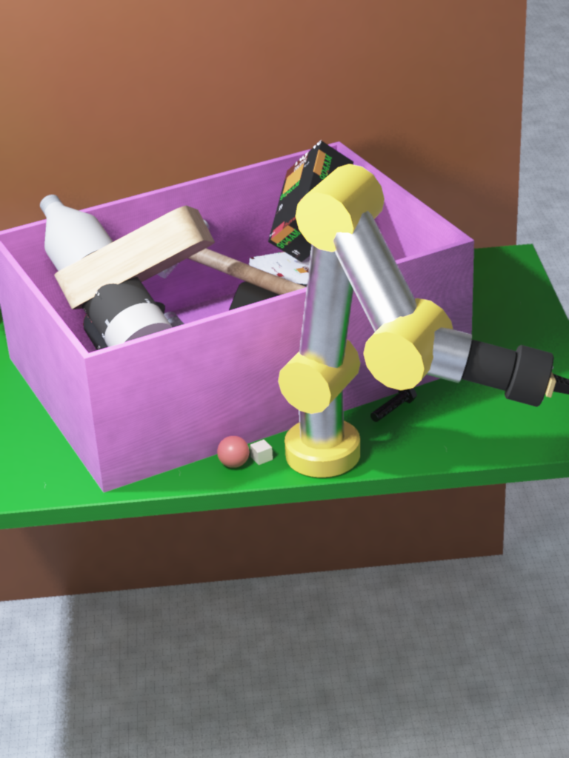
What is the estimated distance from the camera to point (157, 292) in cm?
244.6

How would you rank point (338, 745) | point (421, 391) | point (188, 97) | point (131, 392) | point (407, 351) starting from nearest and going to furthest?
point (407, 351)
point (131, 392)
point (421, 391)
point (188, 97)
point (338, 745)

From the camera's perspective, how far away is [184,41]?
2.535m

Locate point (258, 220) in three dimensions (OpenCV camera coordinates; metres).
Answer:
(-0.042, -0.258, 2.471)

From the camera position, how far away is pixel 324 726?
283.5cm

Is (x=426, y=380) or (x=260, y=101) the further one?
(x=260, y=101)

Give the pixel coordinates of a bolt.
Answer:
(394, 403)

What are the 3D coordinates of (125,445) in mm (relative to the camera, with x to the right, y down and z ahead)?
(-217, 91, 2065)

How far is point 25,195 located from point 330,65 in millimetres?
580

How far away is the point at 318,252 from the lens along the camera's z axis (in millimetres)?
1909

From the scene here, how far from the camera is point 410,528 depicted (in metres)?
3.157

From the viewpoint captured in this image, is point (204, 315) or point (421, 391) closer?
point (421, 391)

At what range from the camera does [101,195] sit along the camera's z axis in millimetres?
2676

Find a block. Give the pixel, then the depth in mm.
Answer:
[261,451], 2112 mm

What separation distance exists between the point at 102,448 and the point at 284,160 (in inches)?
25.23

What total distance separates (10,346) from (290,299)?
20.43 inches

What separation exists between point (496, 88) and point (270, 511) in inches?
39.06

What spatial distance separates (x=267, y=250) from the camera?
2.508 metres

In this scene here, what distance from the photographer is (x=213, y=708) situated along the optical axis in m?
2.888
